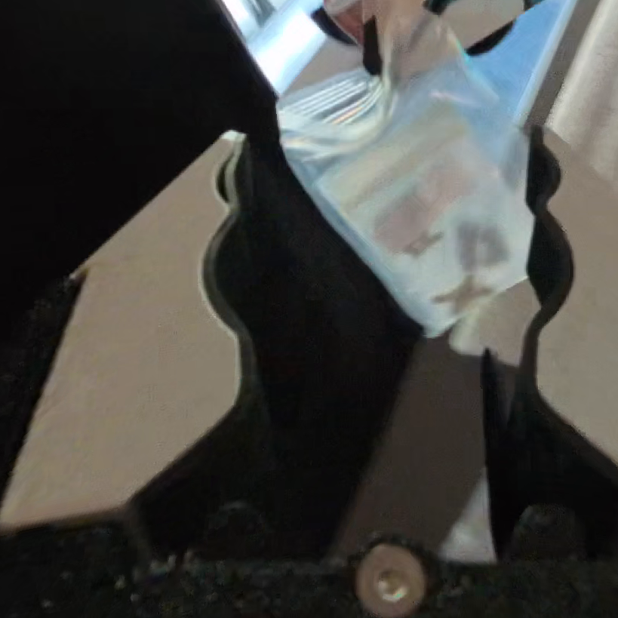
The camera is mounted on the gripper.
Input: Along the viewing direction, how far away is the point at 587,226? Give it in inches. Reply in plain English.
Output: Approximately 3.7in.
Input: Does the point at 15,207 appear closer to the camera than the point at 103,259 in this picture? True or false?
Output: False
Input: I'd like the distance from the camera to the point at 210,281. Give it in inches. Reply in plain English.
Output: The point at 210,281 sits about 3.7in away.
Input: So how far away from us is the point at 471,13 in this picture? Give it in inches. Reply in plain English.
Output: About 6.4in from the camera.
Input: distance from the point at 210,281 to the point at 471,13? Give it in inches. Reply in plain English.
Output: Roughly 5.0in.
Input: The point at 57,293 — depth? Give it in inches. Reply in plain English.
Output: Depth: 3.7in.
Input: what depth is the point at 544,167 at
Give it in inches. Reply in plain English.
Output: 4.4in or so.
